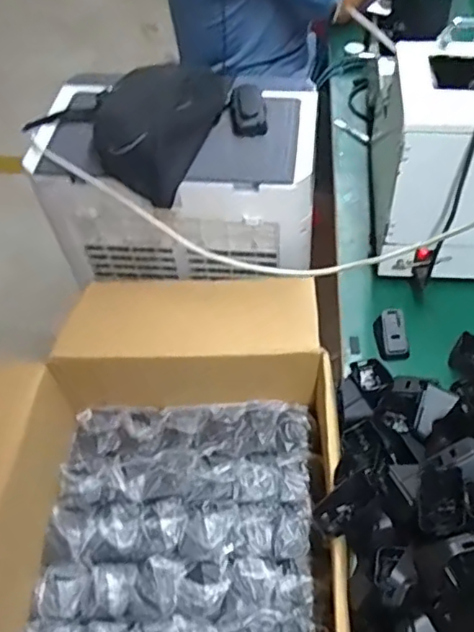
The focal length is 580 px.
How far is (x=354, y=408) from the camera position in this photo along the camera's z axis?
2.357 ft

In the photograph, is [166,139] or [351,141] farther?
[351,141]

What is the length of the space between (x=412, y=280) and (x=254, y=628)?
54.5 centimetres

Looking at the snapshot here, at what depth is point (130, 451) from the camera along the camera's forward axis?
2.681 feet

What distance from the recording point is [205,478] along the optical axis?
2.570ft

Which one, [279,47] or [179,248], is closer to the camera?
[179,248]

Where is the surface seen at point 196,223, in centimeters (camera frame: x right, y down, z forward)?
(-6.3, -14.7, 94.5)

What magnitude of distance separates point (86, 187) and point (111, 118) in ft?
0.357

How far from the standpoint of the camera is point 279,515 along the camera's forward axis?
74.7 cm

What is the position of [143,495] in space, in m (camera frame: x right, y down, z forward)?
(-0.124, 0.243, 0.773)

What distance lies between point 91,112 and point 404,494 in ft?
2.472

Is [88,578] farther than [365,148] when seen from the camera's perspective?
No

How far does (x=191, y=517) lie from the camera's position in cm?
75.3

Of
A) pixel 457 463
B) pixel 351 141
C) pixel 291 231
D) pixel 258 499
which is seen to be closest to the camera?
pixel 457 463

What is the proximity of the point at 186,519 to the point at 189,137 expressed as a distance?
21.59 inches

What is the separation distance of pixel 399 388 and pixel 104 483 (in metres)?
0.418

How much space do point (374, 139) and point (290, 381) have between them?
21.58 inches

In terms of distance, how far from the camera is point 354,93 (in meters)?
1.239

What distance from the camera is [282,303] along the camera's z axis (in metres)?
0.843

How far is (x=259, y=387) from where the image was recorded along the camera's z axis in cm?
88.8

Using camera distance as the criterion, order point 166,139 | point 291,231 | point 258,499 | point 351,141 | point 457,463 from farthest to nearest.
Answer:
point 351,141 → point 291,231 → point 166,139 → point 258,499 → point 457,463

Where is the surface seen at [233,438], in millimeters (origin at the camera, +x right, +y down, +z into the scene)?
(-4, 179, 829)

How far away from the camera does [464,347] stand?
793 millimetres
